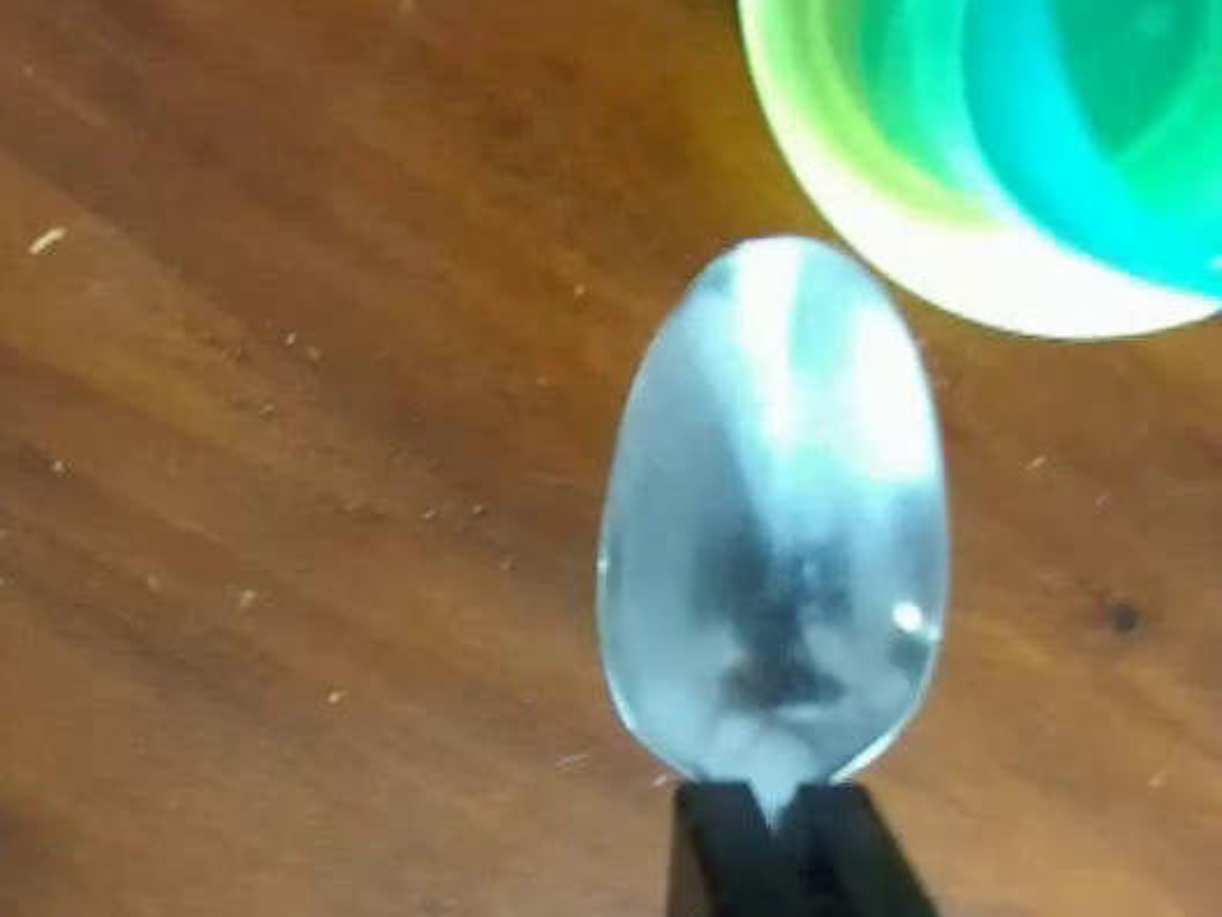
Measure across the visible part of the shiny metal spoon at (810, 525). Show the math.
Actual span ≈ 3.3 cm
Edge pixels: (604, 513), (946, 534)
Span in pixels = √((946 - 604)² + (534 - 513)²) = 343 px
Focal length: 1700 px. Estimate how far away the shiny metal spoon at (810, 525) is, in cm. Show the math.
Distance from the camera = focal length · actual span / span in pixels = 1700 · 3.3 / 343 = 16.4 cm
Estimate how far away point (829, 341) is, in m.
0.160
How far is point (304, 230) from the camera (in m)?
0.324
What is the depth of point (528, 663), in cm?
34.8
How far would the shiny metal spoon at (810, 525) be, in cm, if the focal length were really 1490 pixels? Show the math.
Distance from the camera = focal length · actual span / span in pixels = 1490 · 3.3 / 343 = 14.3 cm
